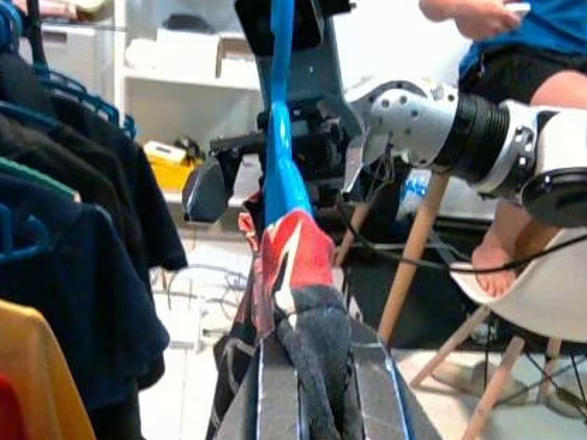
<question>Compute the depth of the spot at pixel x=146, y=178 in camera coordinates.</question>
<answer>Maybe 731 mm.</answer>
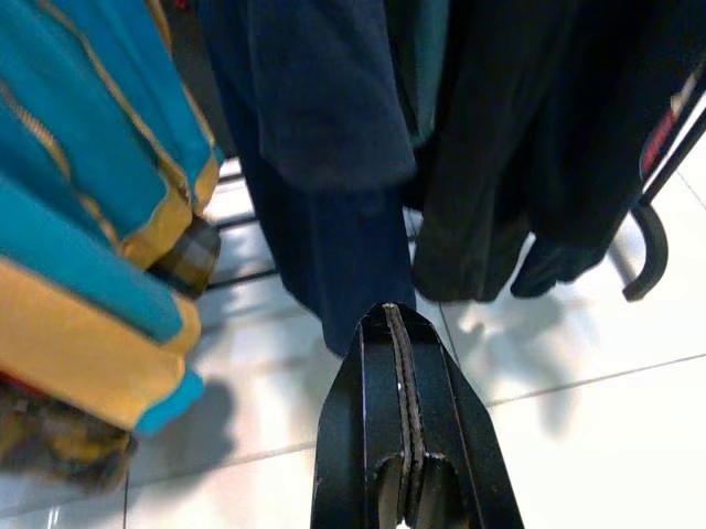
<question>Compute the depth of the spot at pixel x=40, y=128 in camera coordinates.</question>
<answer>Maybe 367 mm.</answer>
